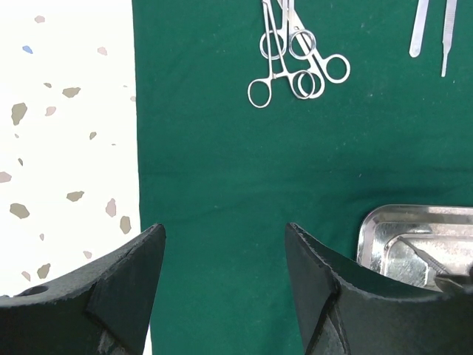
how much left or right till im lined up with the thin silver instrument at (417, 29)
[mm] Tell me briefly. Looks like 189 millimetres to the right.
Range to the thin silver instrument at (417, 29)? [mm] Answer in a sentence. The thin silver instrument at (417, 29) sits about 288 millimetres away.
